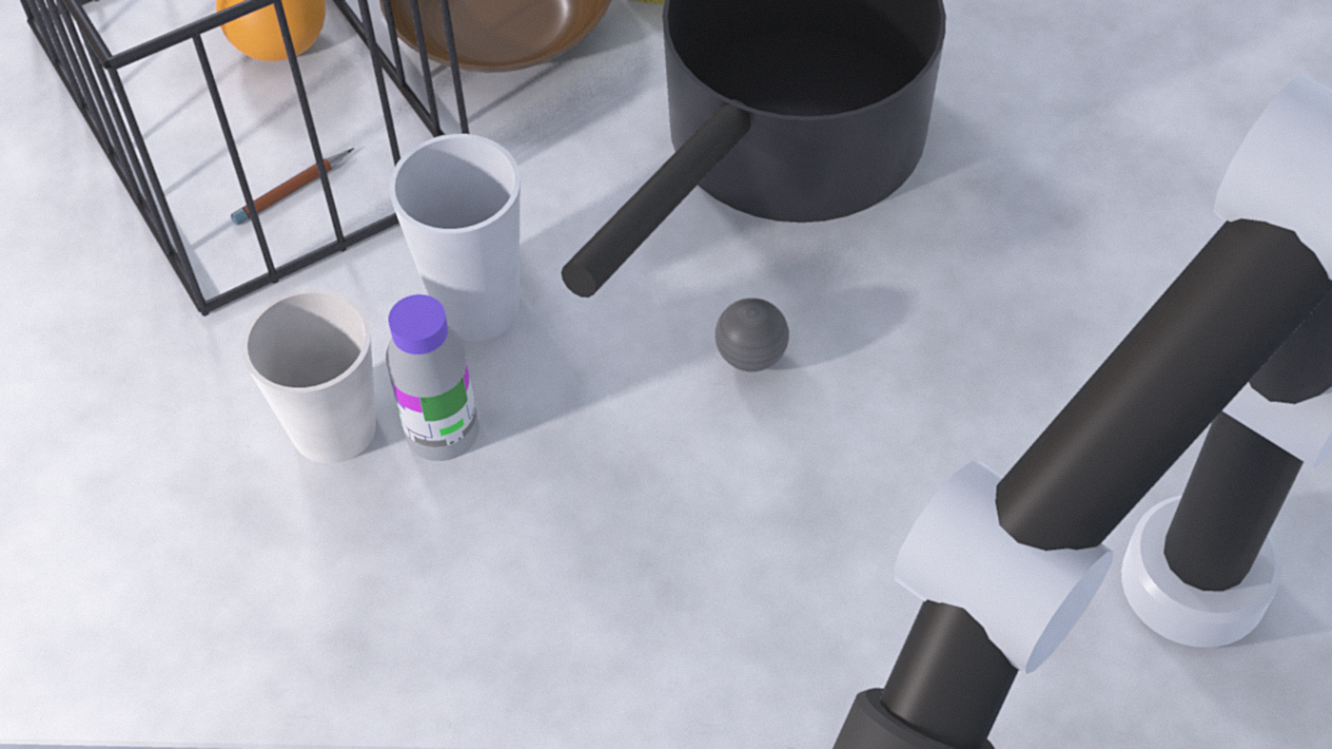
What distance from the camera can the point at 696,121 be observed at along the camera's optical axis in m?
1.094

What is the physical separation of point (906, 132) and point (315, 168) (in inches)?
14.53

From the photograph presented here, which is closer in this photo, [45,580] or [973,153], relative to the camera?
[45,580]

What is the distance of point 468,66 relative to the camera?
1.165 metres

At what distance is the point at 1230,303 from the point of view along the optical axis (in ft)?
2.138

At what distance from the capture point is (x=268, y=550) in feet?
3.288

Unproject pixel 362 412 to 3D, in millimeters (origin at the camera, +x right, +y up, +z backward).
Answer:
(-167, -21, -1005)

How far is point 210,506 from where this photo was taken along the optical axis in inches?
40.14

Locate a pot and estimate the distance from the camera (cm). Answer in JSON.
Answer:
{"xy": [790, 80], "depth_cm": 119.0}

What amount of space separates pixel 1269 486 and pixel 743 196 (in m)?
0.391

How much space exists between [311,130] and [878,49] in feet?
1.267

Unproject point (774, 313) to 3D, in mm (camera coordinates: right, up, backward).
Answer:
(62, 35, -1040)

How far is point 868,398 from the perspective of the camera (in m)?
1.051

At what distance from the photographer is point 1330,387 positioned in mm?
780

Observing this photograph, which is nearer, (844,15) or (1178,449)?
(1178,449)

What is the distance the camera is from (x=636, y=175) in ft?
3.779

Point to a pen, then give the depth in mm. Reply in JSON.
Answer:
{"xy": [286, 188], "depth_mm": 1142}

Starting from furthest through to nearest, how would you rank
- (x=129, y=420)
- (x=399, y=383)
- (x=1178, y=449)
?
1. (x=129, y=420)
2. (x=399, y=383)
3. (x=1178, y=449)

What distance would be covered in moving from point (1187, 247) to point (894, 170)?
18.3 cm
